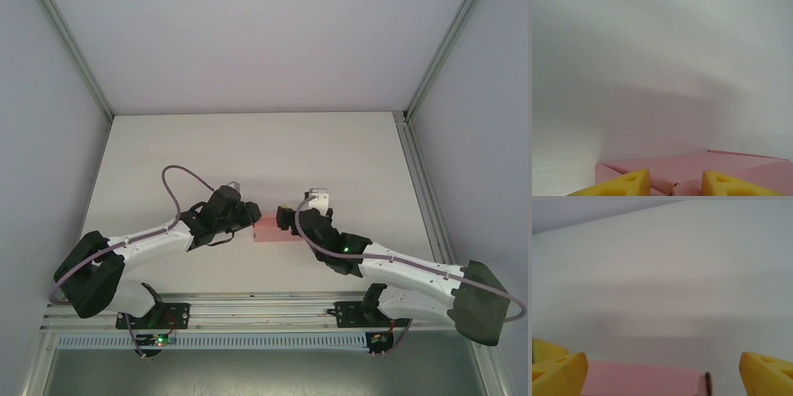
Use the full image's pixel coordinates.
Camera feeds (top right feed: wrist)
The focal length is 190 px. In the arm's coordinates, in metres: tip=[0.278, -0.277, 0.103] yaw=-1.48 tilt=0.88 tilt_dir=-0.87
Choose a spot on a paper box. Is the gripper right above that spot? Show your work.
Paper box: at (716, 164)
Where the gripper would land: (680, 179)
Offset right in the picture ≈ 0.064 m
Offset up in the picture ≈ -0.012 m (measured parallel to the ground, though from here the point appears above the landing spot)
Picture right, in the arm's axes = (cos(yaw), sin(yaw)) = (cos(-1.48), sin(-1.48)) = (0.091, -0.996)
Picture up, in the arm's axes = (-sin(yaw), cos(yaw)) = (0.996, 0.091)
Move = offset right * picture right + offset up * picture up = 0.064 * (0.091, -0.996) + (-0.012) * (0.996, 0.091) = (-0.006, -0.065) m
Goal = tip + move = (0.278, -0.277) + (-0.006, -0.065) = (0.272, -0.342) m
Distance to move = sqrt((-0.006)^2 + (-0.065)^2) = 0.065 m
Lined up (within 0.02 m)? 0.065 >= 0.02, so no
